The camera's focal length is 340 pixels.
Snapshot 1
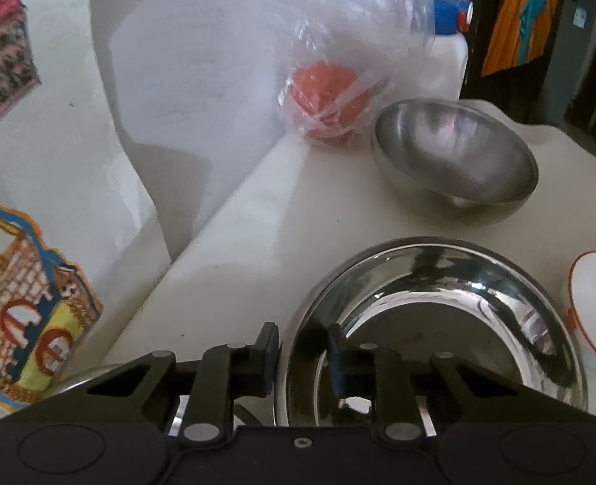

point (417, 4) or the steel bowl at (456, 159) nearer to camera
point (417, 4)
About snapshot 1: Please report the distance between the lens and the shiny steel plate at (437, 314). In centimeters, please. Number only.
16.5
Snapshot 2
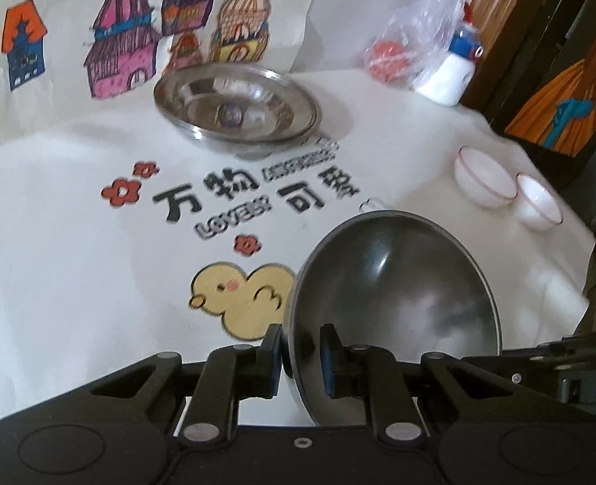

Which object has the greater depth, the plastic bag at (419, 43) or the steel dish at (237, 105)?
plastic bag
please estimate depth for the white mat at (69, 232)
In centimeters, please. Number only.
20.2
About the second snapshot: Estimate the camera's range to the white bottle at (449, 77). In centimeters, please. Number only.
48.7
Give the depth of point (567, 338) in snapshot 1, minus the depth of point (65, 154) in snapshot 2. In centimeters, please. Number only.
-11.4
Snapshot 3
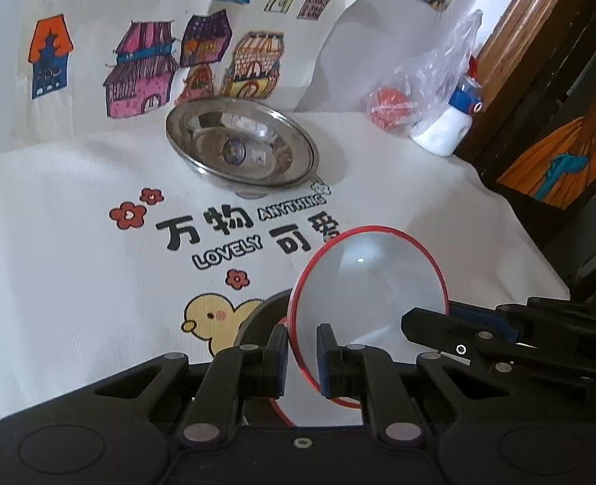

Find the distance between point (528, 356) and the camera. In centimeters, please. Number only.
11.3
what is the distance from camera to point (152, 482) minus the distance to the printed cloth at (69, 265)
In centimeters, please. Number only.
-17.1
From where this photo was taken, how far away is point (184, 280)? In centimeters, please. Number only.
24.6
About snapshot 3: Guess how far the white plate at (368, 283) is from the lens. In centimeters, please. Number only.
17.0
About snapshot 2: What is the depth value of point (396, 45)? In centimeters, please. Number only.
46.5
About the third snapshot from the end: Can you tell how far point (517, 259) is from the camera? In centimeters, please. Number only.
21.2
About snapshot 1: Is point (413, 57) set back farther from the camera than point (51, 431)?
Yes.
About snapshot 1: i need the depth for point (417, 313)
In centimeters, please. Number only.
16.6
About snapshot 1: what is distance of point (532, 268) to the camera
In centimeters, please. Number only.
20.6
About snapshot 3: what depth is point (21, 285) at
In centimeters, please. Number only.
18.5
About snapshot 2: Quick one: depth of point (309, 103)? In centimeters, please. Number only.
33.7
